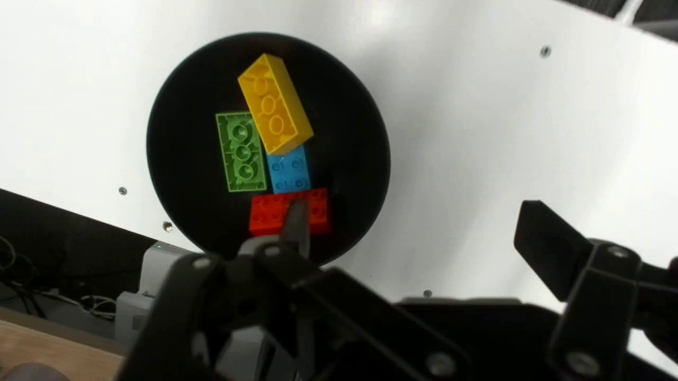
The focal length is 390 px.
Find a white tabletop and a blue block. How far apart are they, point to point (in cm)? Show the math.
White tabletop: pixel (455, 132), depth ≈ 31.3 cm
Blue block: pixel (288, 172), depth ≈ 31.1 cm
Gap in the image plane ≈ 13.8 cm
Depth gap = 31.3 − 31.1 = 0.2 cm
Straight-line distance = √(gap in the image plane² + depth gap²) = √(13.8² + 0.2²) = 13.8 cm
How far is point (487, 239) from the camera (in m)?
0.341
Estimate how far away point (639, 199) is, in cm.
31.6
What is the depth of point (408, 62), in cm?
30.0
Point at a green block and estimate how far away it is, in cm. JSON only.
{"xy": [242, 152], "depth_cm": 31.1}
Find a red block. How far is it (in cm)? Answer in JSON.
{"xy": [266, 212], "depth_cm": 29.1}
